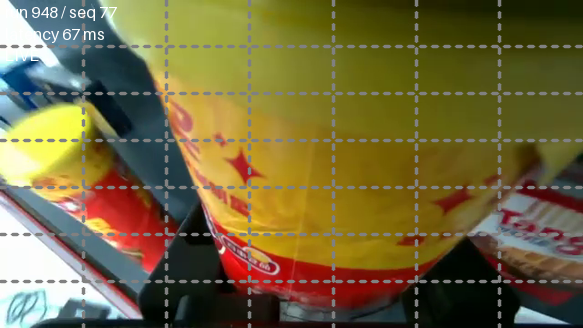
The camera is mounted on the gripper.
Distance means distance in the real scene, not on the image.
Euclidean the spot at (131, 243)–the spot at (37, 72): 0.407 m.
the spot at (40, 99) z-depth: 0.559 m.
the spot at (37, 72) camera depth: 0.512 m.
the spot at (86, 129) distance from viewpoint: 0.251 m.
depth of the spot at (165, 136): 0.563 m.
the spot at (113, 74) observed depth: 0.714 m.
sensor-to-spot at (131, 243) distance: 0.326 m.
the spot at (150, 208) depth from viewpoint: 0.326 m.
